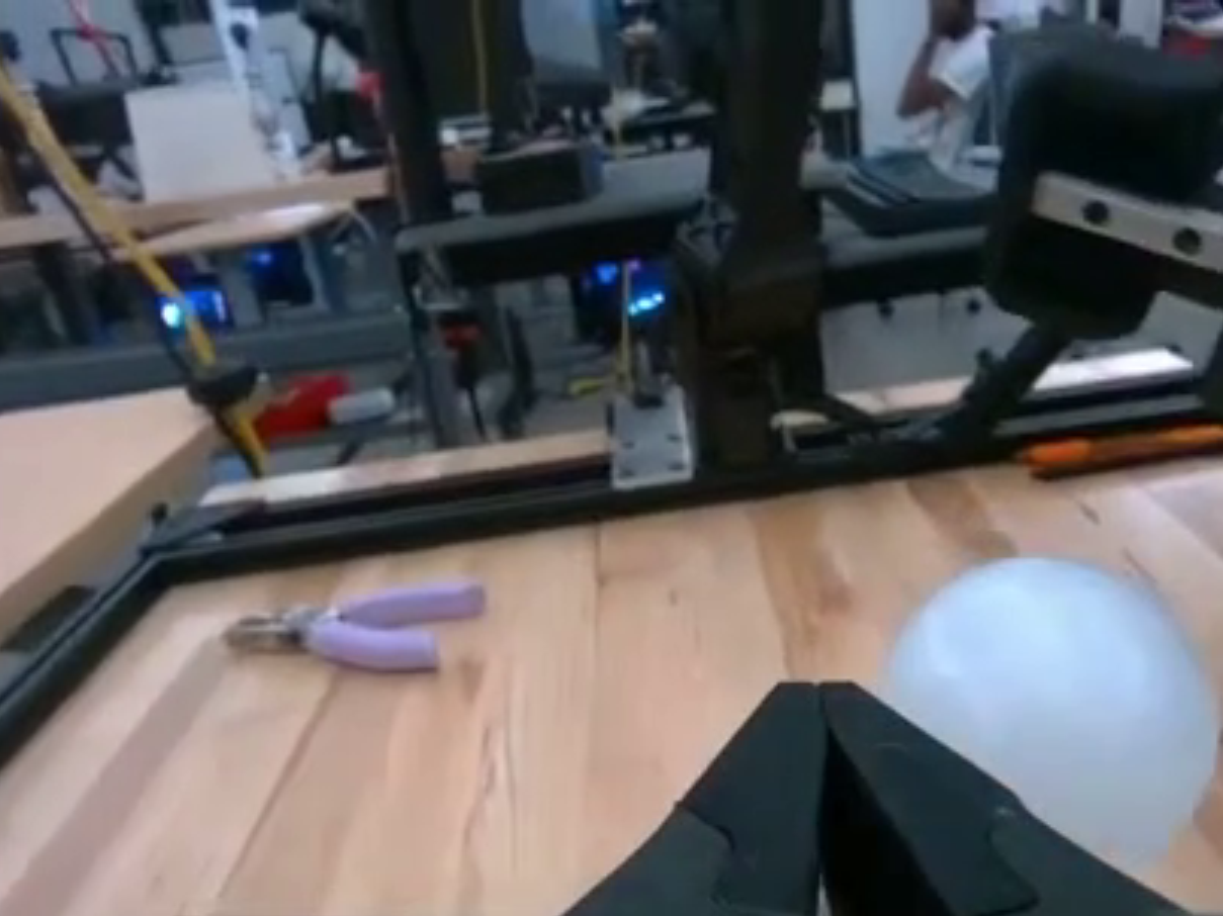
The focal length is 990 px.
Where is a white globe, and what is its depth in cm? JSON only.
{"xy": [1045, 671], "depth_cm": 16.1}
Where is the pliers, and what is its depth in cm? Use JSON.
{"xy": [362, 635], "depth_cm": 48.0}
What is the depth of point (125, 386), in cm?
220.3
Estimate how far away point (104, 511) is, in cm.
70.7
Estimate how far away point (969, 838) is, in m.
0.069
